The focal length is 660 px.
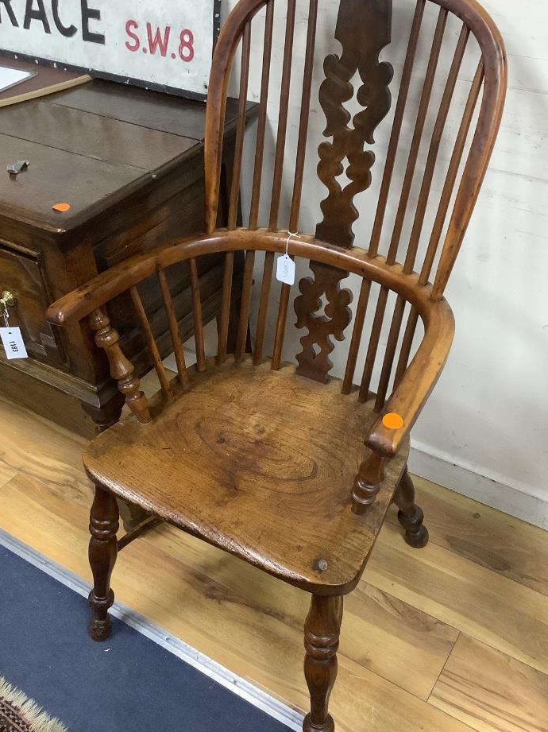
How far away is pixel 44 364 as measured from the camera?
117cm

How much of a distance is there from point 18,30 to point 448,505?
1384 millimetres

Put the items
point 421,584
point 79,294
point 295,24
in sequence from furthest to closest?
point 421,584
point 295,24
point 79,294

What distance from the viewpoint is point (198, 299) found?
3.65 feet

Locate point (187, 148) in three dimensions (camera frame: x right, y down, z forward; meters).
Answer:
(-0.14, -0.37, 1.11)

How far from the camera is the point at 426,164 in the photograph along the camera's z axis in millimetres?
939

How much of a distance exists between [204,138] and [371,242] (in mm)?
332

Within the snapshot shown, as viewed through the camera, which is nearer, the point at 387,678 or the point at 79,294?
the point at 79,294

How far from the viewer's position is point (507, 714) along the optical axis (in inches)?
45.3

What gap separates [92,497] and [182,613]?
0.37m

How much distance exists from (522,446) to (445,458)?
18 centimetres

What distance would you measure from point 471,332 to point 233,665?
0.77 m

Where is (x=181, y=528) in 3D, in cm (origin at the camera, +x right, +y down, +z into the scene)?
(-13, 23, 96)

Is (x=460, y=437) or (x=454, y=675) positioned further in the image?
(x=460, y=437)

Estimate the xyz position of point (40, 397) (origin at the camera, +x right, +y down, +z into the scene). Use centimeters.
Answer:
(-56, 8, 160)

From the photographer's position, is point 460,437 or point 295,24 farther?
point 460,437

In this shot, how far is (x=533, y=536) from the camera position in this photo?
1422 millimetres

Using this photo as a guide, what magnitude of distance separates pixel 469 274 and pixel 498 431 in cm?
36

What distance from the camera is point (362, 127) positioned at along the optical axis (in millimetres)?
986

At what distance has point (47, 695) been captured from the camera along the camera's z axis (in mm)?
1191

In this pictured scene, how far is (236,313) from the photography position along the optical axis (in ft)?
4.73

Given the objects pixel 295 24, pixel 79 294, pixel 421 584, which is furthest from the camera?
pixel 421 584

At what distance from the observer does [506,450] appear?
4.54ft
